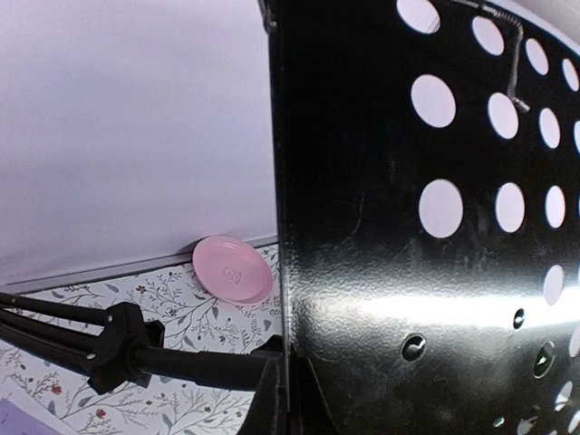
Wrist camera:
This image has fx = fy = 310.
### Is point (x=63, y=400) less than 20 centimetres away from where the picture was taken? Yes or no?
No.

### Work out which of point (x=113, y=67) and point (x=354, y=89) is closer to the camera.
Point (x=354, y=89).

### Depth estimate for point (x=522, y=280), please. Round it.
Roughly 12 centimetres.

